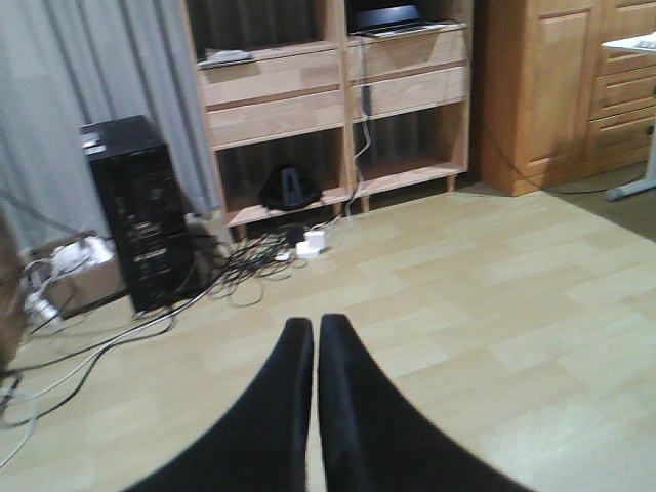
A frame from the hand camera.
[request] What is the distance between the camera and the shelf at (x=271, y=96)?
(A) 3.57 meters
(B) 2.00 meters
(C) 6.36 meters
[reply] (B) 2.00 meters
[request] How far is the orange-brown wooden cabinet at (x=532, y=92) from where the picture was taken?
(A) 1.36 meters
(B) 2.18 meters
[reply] (B) 2.18 meters
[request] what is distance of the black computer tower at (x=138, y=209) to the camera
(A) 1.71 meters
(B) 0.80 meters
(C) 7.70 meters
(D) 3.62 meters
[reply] (A) 1.71 meters
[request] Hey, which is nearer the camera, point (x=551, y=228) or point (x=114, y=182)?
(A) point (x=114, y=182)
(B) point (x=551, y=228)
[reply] (A) point (x=114, y=182)
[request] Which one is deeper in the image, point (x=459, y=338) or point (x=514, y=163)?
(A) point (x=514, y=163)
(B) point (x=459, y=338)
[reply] (A) point (x=514, y=163)
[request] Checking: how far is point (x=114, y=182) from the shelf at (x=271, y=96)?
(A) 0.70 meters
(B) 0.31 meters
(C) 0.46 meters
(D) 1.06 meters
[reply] (A) 0.70 meters
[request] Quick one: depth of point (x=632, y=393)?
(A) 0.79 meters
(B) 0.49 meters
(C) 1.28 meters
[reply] (C) 1.28 meters
